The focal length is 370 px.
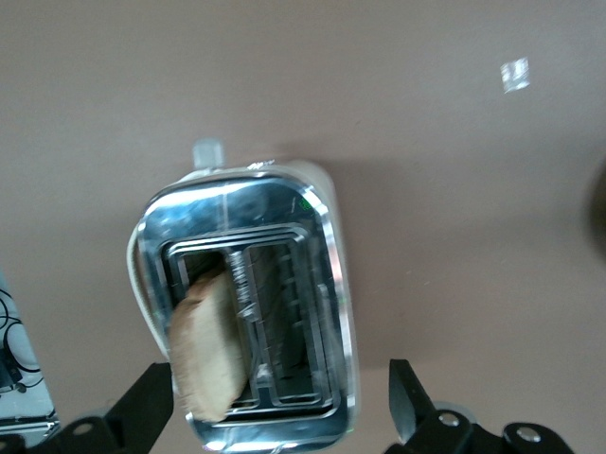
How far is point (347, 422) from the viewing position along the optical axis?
0.306 metres

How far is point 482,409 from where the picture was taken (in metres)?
0.491

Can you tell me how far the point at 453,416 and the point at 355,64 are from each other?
384mm

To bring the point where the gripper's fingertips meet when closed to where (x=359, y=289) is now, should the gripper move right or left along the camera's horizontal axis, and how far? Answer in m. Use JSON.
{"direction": "right", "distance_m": 0.078}

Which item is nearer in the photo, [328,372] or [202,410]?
[202,410]

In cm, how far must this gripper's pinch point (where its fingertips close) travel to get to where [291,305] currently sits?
13.2

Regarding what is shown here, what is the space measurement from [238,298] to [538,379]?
1.409ft

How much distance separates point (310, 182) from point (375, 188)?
18.5cm

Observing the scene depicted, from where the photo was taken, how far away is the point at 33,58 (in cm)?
42.7

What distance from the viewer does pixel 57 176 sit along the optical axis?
0.458 metres

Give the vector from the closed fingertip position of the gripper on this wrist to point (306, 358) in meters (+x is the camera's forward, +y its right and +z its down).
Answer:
(0.144, 0.011, 0.045)

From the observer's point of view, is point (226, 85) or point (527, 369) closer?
point (226, 85)

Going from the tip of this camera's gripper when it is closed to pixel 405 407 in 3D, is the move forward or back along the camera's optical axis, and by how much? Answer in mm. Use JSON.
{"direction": "back", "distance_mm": 41}

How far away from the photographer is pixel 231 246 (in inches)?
10.65

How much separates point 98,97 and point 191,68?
0.395 feet

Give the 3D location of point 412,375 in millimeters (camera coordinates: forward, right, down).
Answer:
(131, 38, 52)

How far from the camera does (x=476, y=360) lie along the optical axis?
475mm

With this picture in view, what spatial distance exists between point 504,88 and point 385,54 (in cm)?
13.6

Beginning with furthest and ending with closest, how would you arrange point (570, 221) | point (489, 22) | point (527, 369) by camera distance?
point (527, 369)
point (570, 221)
point (489, 22)

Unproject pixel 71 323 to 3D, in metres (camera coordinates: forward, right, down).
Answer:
(0.505, -0.326, 0.129)

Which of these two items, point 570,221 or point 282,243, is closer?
point 282,243

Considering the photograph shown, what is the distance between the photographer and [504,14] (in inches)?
15.12

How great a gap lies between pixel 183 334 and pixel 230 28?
33.5cm

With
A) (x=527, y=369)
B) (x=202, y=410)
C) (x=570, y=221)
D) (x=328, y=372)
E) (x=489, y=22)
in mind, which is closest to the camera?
(x=202, y=410)

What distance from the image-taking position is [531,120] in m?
0.406

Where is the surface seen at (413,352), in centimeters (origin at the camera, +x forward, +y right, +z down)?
(47.9, 14.1, 15.9)

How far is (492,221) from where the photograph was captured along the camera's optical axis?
434mm
